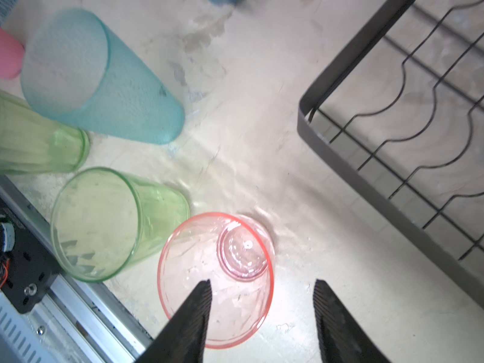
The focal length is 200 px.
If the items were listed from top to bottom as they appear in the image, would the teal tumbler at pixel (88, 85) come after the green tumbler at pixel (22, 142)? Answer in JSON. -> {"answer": "no"}
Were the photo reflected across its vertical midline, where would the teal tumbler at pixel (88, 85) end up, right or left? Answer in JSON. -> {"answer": "right"}
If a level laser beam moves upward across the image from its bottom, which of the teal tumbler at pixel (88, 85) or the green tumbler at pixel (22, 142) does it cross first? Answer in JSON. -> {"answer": "the green tumbler"}
